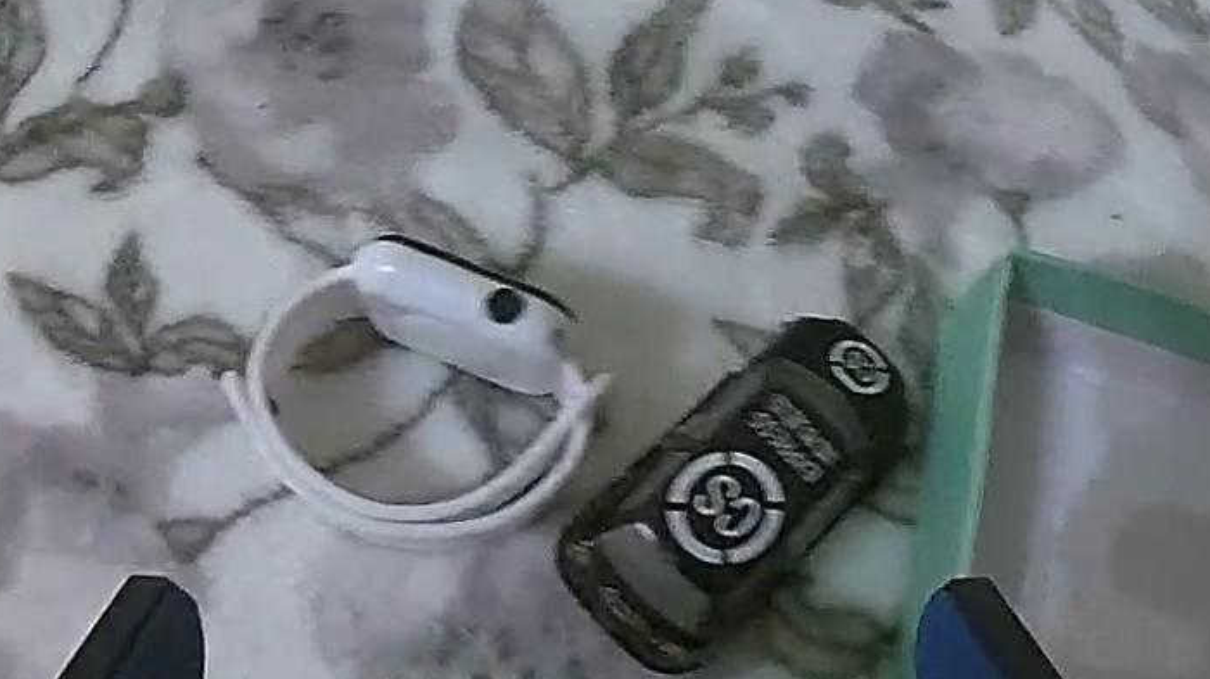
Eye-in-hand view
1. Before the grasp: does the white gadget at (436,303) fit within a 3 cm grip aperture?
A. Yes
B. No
B
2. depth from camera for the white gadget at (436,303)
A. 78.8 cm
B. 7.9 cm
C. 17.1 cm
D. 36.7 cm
C
